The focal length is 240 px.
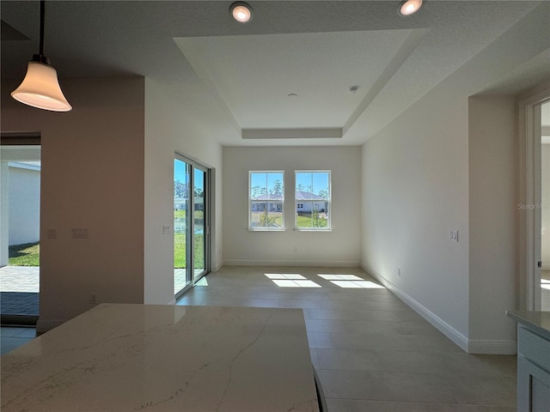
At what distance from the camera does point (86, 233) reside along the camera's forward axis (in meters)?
2.64

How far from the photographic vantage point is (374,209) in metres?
4.82

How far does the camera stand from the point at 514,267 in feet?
7.68

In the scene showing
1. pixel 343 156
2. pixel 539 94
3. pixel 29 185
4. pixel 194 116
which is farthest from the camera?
pixel 343 156

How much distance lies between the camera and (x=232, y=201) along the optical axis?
19.1 feet

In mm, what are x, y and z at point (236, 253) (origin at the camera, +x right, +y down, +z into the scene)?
(-914, 1139, 5793)

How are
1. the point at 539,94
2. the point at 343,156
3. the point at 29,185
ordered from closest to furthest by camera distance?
the point at 539,94 → the point at 29,185 → the point at 343,156

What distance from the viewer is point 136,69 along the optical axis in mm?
2449

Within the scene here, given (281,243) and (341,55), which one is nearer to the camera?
(341,55)

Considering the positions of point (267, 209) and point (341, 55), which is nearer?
point (341, 55)

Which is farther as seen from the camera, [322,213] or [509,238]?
[322,213]

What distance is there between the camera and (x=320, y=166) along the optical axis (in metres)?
5.73

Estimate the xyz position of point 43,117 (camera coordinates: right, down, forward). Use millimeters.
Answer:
(-2537, -974, 2656)

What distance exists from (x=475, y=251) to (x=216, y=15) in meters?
3.04

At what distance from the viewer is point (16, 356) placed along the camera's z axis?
822 mm

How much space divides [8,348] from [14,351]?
2510 millimetres

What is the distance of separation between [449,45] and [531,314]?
2086 millimetres

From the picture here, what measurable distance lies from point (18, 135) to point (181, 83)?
1952 mm

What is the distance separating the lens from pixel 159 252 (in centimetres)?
292

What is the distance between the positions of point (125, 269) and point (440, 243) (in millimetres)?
3513

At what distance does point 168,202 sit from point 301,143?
10.9ft

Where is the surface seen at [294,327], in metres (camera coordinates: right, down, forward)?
(0.09, 0.54, 1.07)

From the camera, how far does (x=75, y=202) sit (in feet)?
8.69
